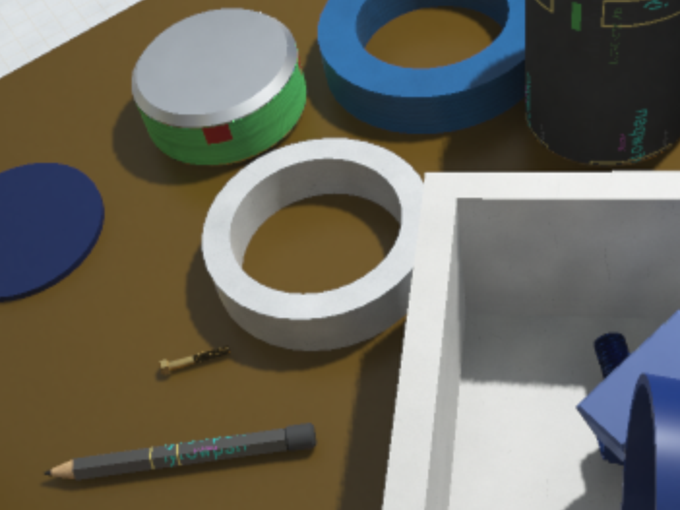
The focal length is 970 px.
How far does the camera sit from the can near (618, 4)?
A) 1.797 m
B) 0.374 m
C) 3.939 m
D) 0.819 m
B
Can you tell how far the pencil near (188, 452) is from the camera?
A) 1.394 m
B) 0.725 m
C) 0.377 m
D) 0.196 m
C
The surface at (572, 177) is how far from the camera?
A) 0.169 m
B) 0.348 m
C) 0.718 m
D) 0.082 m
B
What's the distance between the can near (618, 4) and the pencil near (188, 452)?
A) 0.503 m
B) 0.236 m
B
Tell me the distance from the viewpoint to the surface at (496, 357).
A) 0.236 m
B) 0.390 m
B
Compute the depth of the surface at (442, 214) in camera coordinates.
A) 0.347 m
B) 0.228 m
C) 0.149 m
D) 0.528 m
A
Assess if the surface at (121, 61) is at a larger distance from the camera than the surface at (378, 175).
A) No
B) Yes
B
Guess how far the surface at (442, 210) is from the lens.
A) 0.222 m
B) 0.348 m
B
